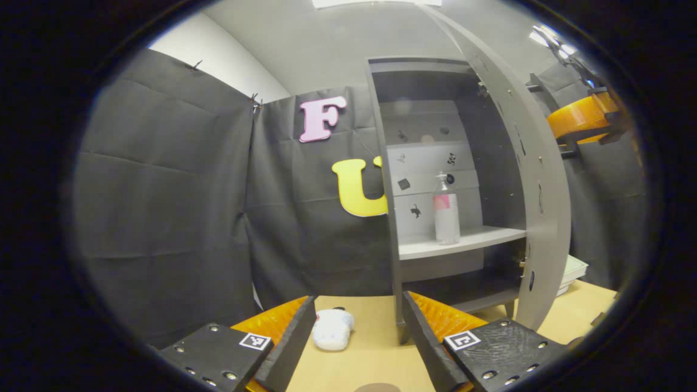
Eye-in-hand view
Between the open grey cabinet at (456, 180) and the bottle at (446, 213), the lens is nearest to the bottle.
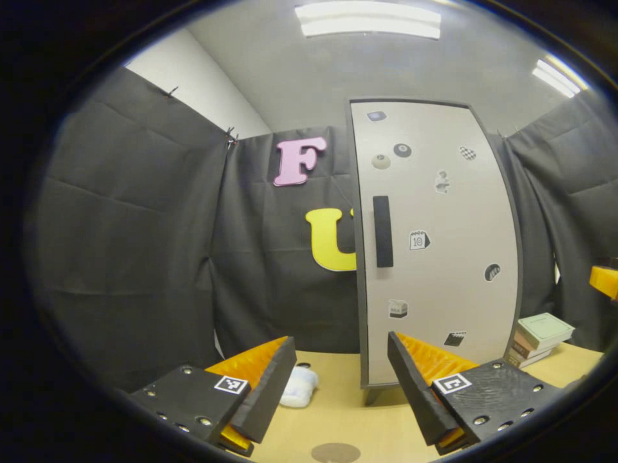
Between the cabinet at (439, 244) and point (228, 310), the lens is nearest to the cabinet at (439, 244).
